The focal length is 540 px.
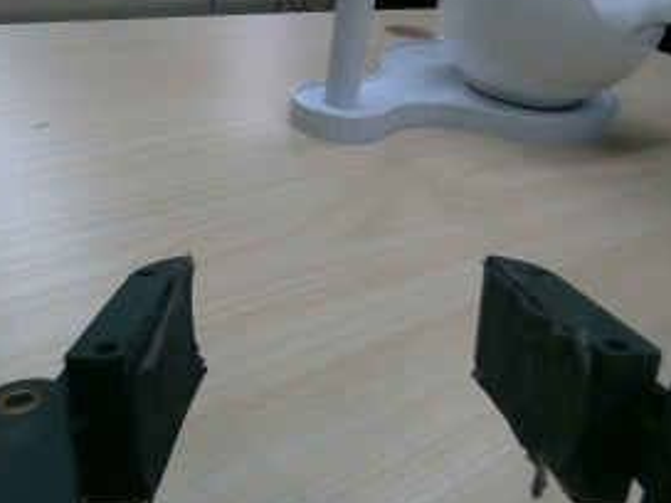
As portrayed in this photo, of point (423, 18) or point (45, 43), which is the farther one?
point (423, 18)

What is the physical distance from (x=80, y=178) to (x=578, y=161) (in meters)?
0.28

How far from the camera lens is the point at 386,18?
57.4 cm

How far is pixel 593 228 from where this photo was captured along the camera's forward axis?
0.869ft

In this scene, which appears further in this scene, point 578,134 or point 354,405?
point 578,134

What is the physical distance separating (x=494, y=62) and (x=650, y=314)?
0.18 m

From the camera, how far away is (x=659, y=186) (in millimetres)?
314

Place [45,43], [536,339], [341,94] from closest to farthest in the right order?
[536,339], [341,94], [45,43]

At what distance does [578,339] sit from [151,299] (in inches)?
2.32

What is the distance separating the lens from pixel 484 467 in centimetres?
14.7

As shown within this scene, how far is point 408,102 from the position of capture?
32.8cm

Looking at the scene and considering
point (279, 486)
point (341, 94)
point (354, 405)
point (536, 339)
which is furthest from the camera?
point (341, 94)

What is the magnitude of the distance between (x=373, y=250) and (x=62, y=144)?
0.540 feet

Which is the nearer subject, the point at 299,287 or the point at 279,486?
the point at 279,486

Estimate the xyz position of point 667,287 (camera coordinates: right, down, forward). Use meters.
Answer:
(0.138, 0.015, 0.233)

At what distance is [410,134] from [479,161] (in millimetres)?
45

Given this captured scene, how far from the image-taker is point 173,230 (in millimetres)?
212

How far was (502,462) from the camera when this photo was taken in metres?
0.15

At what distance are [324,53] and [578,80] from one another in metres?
0.20

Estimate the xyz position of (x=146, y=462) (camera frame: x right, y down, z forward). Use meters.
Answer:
(-0.026, 0.029, 0.070)

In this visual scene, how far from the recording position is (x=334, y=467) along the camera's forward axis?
0.14 metres

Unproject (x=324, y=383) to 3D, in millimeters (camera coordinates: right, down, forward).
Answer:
(-4, 40, 162)

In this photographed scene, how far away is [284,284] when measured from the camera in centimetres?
19.6
